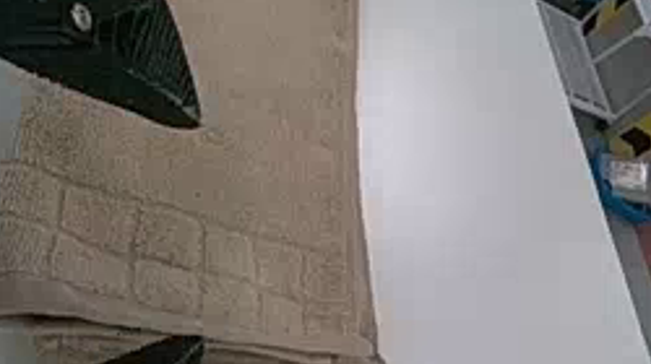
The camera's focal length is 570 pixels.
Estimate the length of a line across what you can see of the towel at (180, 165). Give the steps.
Actual size ≈ 18.6 cm
Edges: (3, 165), (355, 165)
Size in the image = 355 - 3 = 352 px
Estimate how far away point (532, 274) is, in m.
0.441
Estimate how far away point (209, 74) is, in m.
0.328
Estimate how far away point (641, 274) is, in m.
2.143
